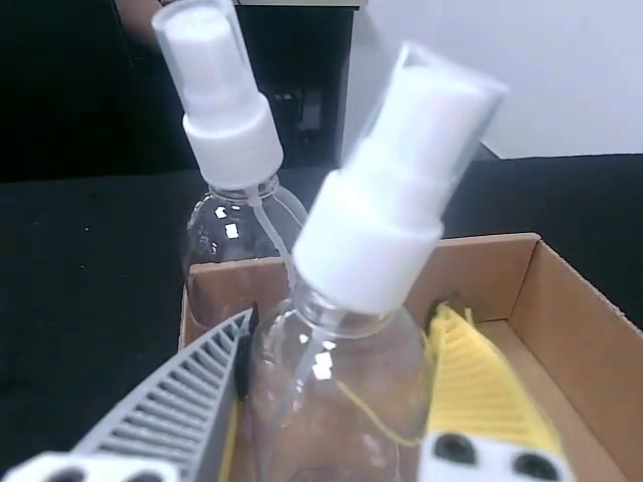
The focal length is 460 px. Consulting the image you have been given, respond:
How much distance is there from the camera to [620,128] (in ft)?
2.710

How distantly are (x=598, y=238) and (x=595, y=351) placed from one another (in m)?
0.167

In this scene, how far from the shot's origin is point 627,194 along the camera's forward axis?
0.372m

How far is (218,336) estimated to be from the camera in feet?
0.366

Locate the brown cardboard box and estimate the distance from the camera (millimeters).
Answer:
(575, 313), 192 millimeters

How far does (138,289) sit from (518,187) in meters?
0.300

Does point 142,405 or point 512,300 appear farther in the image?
point 512,300

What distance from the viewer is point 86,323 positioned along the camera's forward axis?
237 millimetres

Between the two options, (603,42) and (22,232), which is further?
(603,42)

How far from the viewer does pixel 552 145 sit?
100.4 cm

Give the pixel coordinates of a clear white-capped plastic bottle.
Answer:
[338,402]

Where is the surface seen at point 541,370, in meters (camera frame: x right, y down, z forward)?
(0.108, 0.063, 0.215)

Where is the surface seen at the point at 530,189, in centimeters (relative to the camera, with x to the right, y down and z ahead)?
(18.0, -3.8, 37.4)

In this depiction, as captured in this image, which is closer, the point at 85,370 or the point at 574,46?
the point at 85,370

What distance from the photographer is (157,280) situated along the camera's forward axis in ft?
0.876

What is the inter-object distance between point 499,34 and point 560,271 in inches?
45.40

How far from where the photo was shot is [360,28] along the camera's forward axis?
5.055 feet

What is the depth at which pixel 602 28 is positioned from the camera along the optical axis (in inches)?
33.37

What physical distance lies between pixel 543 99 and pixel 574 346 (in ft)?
3.240
